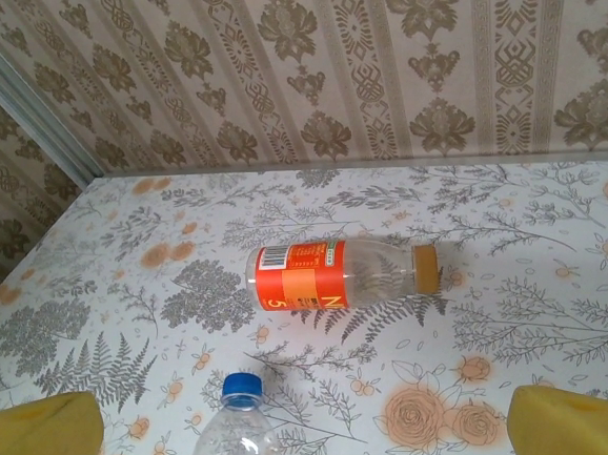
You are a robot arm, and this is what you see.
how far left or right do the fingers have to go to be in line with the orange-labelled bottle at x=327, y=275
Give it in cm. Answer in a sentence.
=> Measured sideways from the fingers, the position of the orange-labelled bottle at x=327, y=275 is 2.3 centimetres to the right.
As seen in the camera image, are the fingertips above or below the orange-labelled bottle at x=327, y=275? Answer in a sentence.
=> The fingertips appear below the orange-labelled bottle at x=327, y=275 in the camera image.
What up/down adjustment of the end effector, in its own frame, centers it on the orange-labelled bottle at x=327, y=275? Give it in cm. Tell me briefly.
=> The gripper should go 8.6 centimetres down.
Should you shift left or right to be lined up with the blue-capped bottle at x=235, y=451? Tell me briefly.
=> The blue-capped bottle at x=235, y=451 lies to the gripper's left.
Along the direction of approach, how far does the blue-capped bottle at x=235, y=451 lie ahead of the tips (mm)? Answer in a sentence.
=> Only counting the approach direction, the blue-capped bottle at x=235, y=451 is forward of the fingertip plane by 132 millimetres.
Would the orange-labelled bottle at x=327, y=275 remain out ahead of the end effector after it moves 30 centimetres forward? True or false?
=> False.
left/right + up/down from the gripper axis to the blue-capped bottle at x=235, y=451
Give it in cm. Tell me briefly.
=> Move 4.6 centimetres to the left and 17.7 centimetres down.
